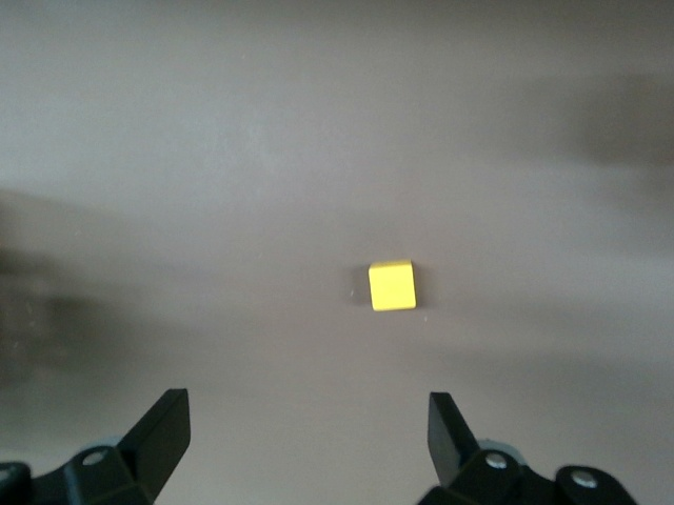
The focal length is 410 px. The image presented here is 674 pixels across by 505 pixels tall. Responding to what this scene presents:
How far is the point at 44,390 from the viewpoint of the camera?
626mm

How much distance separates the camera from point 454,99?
0.479 m

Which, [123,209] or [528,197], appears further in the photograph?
[123,209]

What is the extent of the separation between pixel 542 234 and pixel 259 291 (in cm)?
36.3

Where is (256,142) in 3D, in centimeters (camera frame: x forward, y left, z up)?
(52.5, 10.7, 14.4)

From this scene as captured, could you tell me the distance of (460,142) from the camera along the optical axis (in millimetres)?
484

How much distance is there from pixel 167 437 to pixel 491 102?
476mm

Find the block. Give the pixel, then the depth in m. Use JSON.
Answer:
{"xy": [393, 286], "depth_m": 0.470}

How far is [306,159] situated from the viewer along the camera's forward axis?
0.517 m

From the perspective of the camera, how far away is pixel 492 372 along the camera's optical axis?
510mm

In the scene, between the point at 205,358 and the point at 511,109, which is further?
the point at 205,358

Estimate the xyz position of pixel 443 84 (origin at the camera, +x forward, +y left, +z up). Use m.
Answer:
(0.479, -0.123, 0.200)

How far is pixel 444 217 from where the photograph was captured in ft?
1.631

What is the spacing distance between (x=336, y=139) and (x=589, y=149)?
29.4 cm

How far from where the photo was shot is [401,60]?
484mm

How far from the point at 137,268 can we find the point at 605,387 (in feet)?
2.068

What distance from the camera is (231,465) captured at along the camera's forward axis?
0.587m

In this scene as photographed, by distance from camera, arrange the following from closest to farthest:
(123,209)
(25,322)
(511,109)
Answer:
(511,109)
(123,209)
(25,322)
